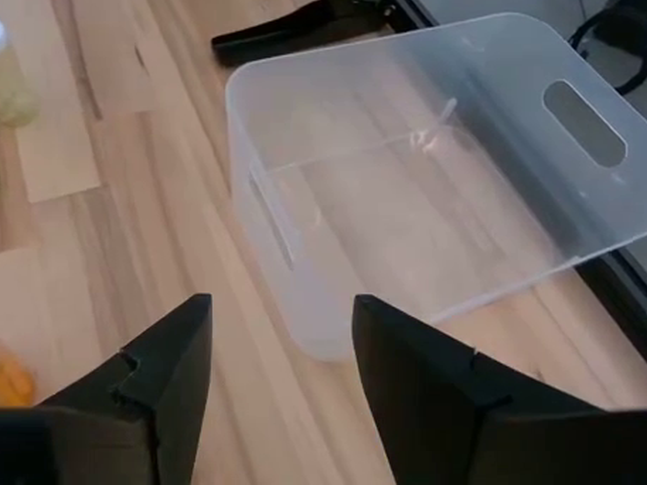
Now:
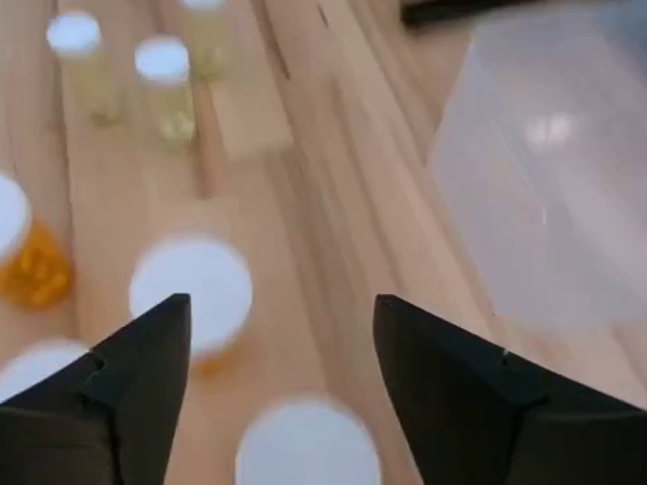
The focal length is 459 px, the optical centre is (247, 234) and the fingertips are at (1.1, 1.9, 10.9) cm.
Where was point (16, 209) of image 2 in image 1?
out of view
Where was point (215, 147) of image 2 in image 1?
[17, 195]
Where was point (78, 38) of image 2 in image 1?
out of view
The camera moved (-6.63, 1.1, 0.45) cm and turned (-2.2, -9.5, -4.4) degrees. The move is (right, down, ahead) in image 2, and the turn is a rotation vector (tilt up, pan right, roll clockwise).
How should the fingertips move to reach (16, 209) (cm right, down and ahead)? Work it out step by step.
Match in image 1: out of view, so can't triangulate
Depth by eye ≈ 18.6 cm
Right of the camera = (x - centre x) × depth / focal length = (16 - 247) × 18.6 / 459 = -9.4 cm
Down from the camera = (y - centre y) × depth / focal length = (209 - 234) × 18.6 / 459 = -1.0 cm
From the fingertips = (right, down, depth) - fingertips = (-9.4, -1.0, 18.6) - (1.1, 1.9, 10.9) = (-10.5, -2.9, 7.7) cm
Would closing now pinch that exact spot? no
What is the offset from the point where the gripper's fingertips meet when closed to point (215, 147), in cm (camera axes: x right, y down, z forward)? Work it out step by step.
Match in image 1: (17, 195)
Lens distortion: small
Corrected for the turn = (17, 195) rotated by (2.2, 9.5, 4.4) degrees = (109, 167)
Disparity in x = 109 - 215 = -106 px
Pixels from centre = 109 - 247 = -138 px
Depth = (focal length × move right - pixels from centre × move ahead) / disparity = (459 × (-6.63) - (-138) × 0.45) / (-106) = (-3043.17 - (-62.1)) / (-106) = -2981.07 / (-106) = 28.1 cm
Right of the camera = (x - centre x) × depth / focal length = (215 - 247) × 28.1 / 459 = -2.0 cm
Down from the camera = (y - centre y) × depth / focal length = (147 - 234) × 28.1 / 459 = -5.3 cm
From the fingertips = (right, down, depth) - fingertips = (-2.0, -5.3, 28.1) - (1.1, 1.9, 10.9) = (-3.1, -7.2, 17.2) cm
Would closing now pinch that exact spot? no
